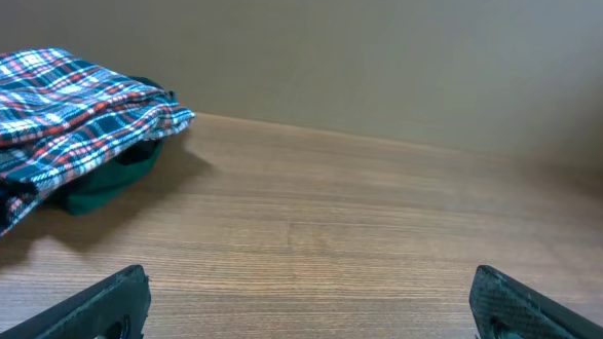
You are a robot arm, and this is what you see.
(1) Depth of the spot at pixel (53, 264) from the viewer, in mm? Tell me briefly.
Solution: Close to 281 mm.
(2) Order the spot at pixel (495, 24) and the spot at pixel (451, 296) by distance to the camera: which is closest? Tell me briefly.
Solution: Pretty sure it's the spot at pixel (451, 296).
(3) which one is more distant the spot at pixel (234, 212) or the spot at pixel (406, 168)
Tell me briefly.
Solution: Looks like the spot at pixel (406, 168).
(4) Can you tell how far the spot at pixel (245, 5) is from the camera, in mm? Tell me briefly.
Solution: I'd estimate 511 mm.
